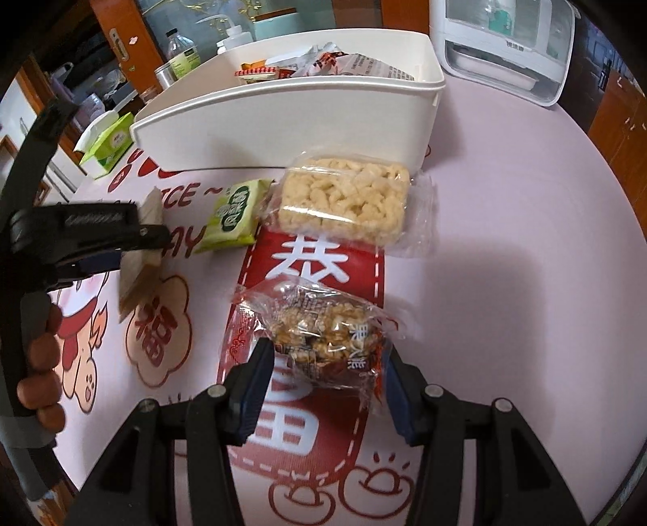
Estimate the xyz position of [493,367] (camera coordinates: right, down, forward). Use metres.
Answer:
(0.101, 0.053, 0.114)

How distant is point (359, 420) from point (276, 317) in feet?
0.234

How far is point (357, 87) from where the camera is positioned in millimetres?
109

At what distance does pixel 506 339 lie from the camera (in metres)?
0.119

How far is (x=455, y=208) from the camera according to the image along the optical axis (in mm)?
162

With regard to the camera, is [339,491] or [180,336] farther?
[180,336]

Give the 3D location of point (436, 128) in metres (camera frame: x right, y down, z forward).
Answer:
(0.119, -0.159, 0.206)

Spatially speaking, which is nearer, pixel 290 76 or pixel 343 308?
pixel 343 308

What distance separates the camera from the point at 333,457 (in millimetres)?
109

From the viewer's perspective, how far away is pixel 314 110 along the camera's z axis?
133 millimetres

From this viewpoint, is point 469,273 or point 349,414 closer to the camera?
point 349,414

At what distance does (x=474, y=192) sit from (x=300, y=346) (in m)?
0.176

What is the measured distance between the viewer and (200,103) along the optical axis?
0.136 meters

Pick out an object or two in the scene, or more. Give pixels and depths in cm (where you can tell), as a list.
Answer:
- clear-wrapped nut brittle bar (323,331)
- puffed-rice cake (347,202): 14.2 cm
- white storage bin (282,121): 14.7 cm
- green snack packet (234,214): 16.6 cm
- cracker packet (141,266): 14.1 cm

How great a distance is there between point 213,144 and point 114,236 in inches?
5.21

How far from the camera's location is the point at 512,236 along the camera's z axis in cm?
14.5

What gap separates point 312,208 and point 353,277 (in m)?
0.049

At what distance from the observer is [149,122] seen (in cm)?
15.6
